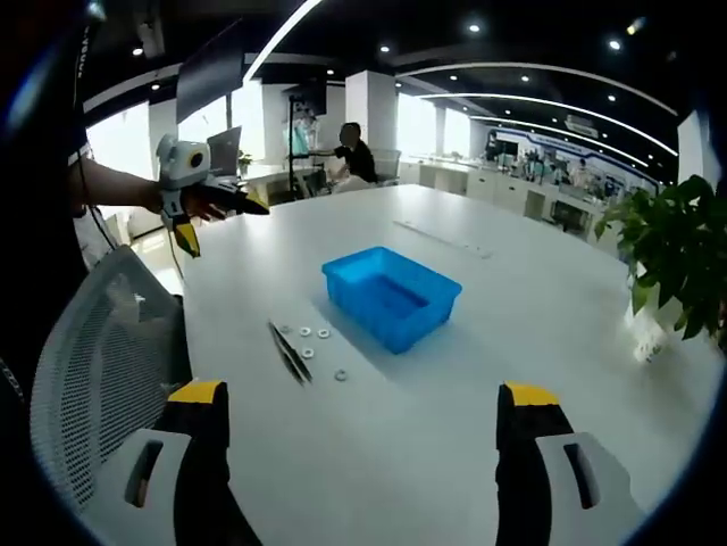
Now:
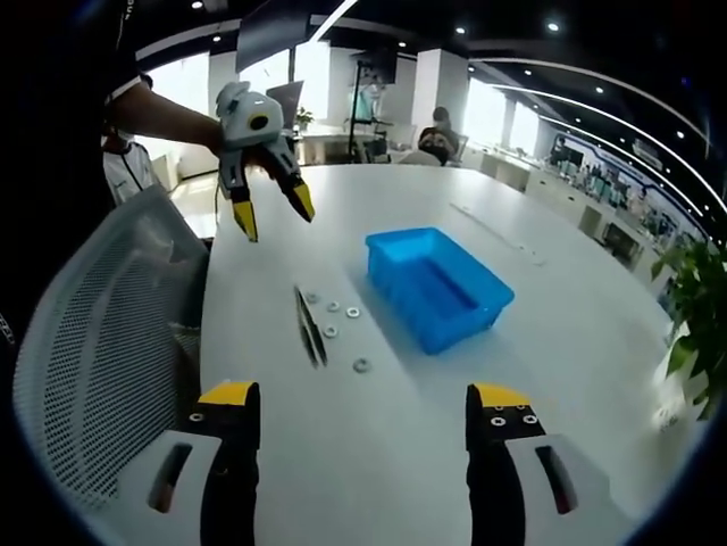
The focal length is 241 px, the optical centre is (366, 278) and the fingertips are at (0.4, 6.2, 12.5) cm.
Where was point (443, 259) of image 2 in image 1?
[393, 272]
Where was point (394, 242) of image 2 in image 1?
[347, 266]
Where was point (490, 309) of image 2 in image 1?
[443, 305]
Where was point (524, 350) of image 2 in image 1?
[484, 333]
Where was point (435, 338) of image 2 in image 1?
[399, 340]
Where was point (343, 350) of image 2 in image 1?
[322, 367]
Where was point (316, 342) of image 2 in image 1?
[299, 364]
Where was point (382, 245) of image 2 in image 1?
[337, 270]
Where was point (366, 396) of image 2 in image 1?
[350, 400]
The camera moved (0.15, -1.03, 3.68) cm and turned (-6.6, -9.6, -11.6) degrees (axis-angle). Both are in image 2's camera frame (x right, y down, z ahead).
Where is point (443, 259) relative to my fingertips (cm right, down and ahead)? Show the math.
In image 1: (393, 272)
Lens distortion: small
Without the rotation = (393, 272) rotated by (6.6, 9.6, 11.6) degrees = (439, 253)
Disparity in y = 253 - 259 = -6 px, too small to triangulate
Depth ≈ 34.0 cm
Right of the camera ≈ 11.3 cm
Down from the camera ≈ -2.7 cm
Offset = (right, down, depth) - fingertips = (11.3, -2.7, 34.0) - (0.4, 6.2, 12.5) = (10.9, -8.9, 21.5) cm
Between the fingers? no
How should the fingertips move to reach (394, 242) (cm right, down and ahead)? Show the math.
In image 1: (347, 266)
Lens distortion: small
Without the rotation = (347, 266) rotated by (6.6, 9.6, 11.6) degrees = (393, 238)
Disparity in y = 238 - 242 = -4 px, too small to triangulate
Depth ≈ 32.6 cm
Right of the camera = (x - centre x) * depth / focal length = (394 - 366) * 32.6 / 241 = 3.8 cm
Down from the camera = (y - centre y) * depth / focal length = (242 - 278) * 32.6 / 241 = -4.9 cm
Offset = (right, down, depth) - fingertips = (3.8, -4.9, 32.6) - (0.4, 6.2, 12.5) = (3.4, -11.1, 20.1) cm
Between the fingers? no
